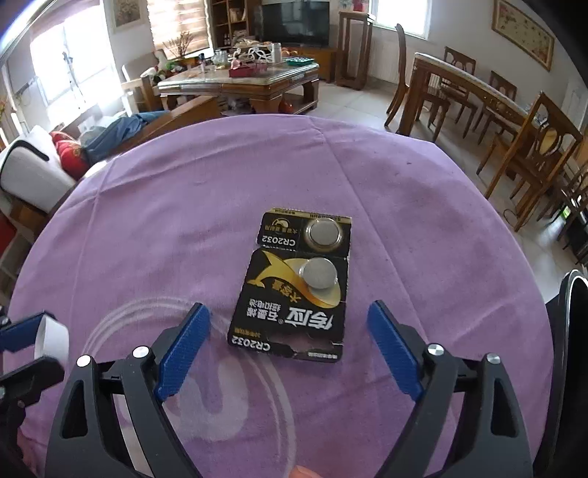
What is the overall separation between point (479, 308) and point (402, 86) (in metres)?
2.185

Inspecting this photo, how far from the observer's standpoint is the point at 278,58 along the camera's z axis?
1450 millimetres

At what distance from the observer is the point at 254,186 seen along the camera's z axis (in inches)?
7.16

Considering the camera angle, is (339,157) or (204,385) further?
(339,157)

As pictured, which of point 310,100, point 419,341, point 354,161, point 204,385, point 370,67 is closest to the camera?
point 419,341

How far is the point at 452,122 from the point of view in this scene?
2.005 meters

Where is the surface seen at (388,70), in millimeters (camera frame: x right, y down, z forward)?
(1371, -2434, 2205)

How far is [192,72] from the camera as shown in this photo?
1.708 meters

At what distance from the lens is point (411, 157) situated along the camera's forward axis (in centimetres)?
20.7

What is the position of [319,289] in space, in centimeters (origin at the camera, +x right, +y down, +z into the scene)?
(1.6, 2.3, 12.1)

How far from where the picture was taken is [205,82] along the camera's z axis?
1.440 metres

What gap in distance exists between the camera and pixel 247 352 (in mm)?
113

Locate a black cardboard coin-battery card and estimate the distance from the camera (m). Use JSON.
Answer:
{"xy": [300, 290], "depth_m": 0.121}

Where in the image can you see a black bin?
[573,331]

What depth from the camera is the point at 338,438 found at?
0.084 m

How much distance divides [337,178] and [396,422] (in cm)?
18.5

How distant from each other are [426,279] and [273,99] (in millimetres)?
1686

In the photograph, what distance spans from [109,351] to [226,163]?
7.41 inches
